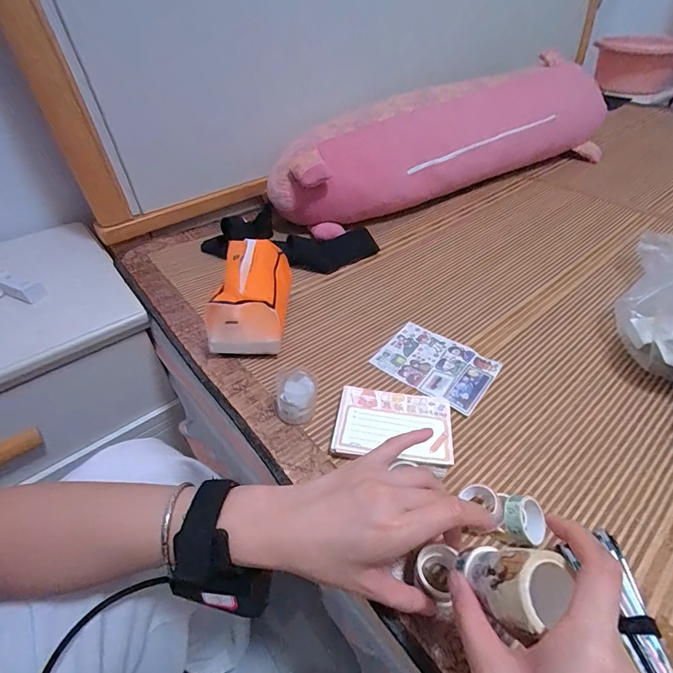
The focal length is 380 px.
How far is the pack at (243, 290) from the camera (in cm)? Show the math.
Edge pixels: (248, 238), (248, 355)
Physical size ≈ 15.2 cm
Size in the image = 355 - 238 = 117 px
Depth = focal length · physical size / size in the image = 380 · 15.2 / 117 = 49.4 cm
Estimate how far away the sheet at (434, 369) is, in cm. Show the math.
Edge pixels: (388, 340), (485, 391)
Physical size ≈ 14.0 cm
Size in the image = √((485 - 388)² + (391 - 340)²) = 110 px
Depth = focal length · physical size / size in the image = 380 · 14.0 / 110 = 48.4 cm
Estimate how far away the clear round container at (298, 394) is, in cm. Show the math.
Edge pixels: (296, 369), (296, 425)
Physical size ≈ 6.0 cm
Size in the image = 425 - 369 = 56 px
Depth = focal length · physical size / size in the image = 380 · 6.0 / 56 = 40.7 cm
